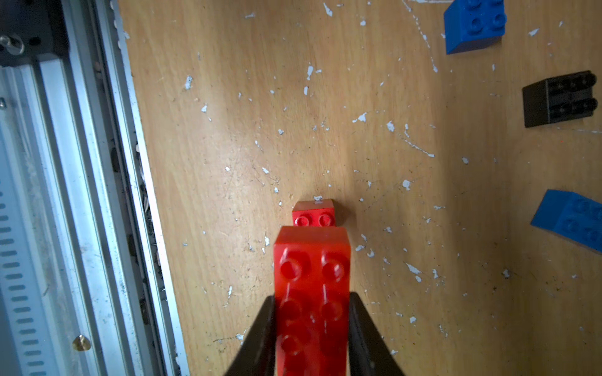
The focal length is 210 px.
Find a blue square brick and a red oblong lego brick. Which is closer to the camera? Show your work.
Blue square brick: at (475, 18), depth ≈ 15.3 cm
Red oblong lego brick: at (312, 251), depth ≈ 8.2 cm
Depths: 8.2 < 15.3
Closer: red oblong lego brick
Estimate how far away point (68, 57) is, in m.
0.194
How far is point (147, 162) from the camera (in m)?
0.205
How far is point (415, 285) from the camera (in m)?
0.194
